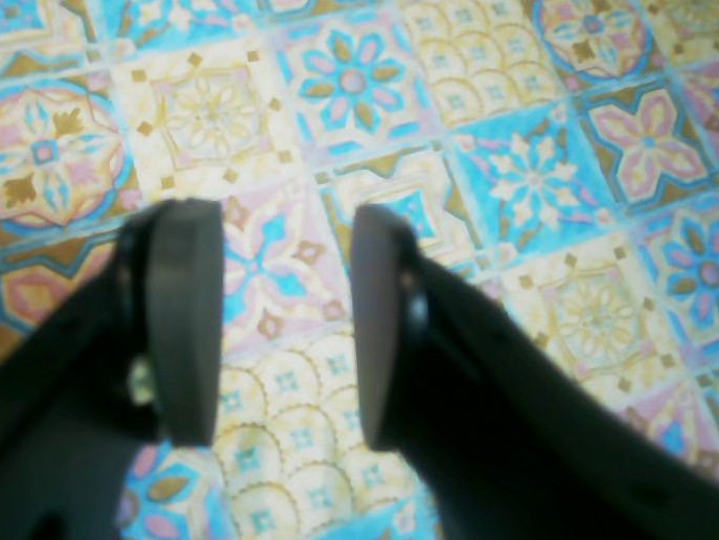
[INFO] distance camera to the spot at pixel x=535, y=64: 38.1 cm.
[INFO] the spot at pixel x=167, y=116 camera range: 29.6 cm.
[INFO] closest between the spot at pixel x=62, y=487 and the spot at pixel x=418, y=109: The spot at pixel x=62, y=487.
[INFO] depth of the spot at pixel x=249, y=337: 27.7 cm.
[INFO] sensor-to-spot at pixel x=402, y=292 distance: 8.8 cm.
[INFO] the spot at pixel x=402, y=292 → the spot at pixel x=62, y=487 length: 5.4 cm.
